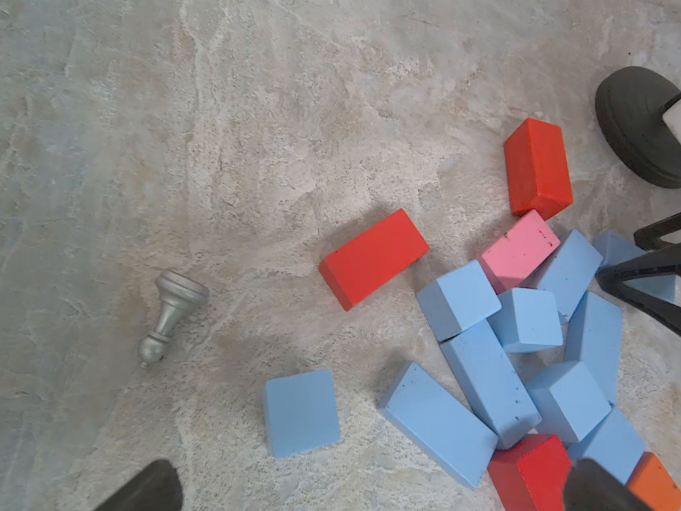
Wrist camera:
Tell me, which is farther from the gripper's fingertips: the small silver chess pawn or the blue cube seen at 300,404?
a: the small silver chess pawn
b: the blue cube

a

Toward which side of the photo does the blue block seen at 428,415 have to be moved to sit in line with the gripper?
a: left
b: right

a

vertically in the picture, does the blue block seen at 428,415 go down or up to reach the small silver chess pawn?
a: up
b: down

a

